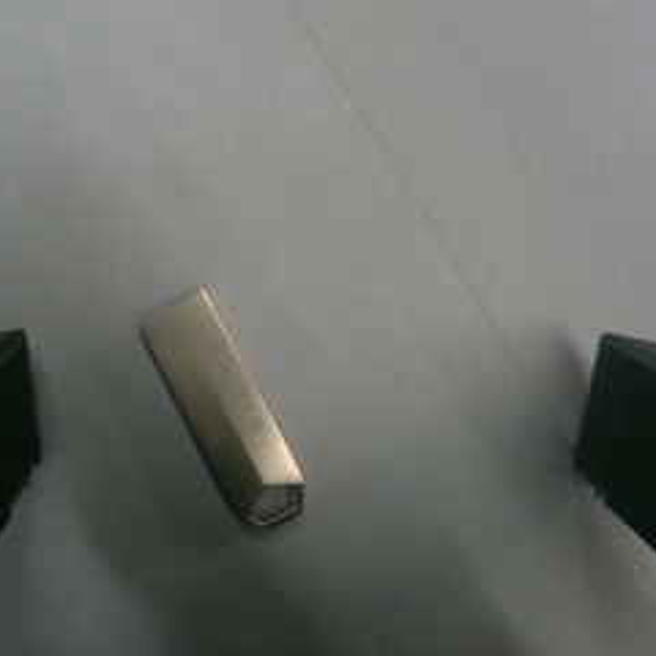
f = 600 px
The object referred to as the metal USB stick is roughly 1.6 inches long.
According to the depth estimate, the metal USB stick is 3.8 inches from the camera.
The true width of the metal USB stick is 0.5 inches.
